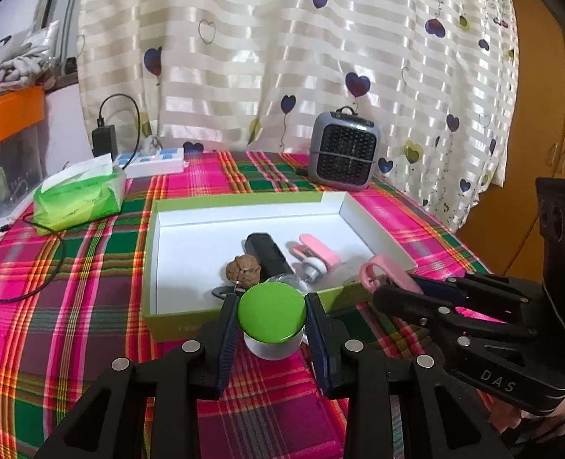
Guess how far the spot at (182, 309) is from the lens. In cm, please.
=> 17
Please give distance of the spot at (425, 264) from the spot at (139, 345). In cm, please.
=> 33
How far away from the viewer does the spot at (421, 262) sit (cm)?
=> 28
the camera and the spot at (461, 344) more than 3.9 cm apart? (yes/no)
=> yes
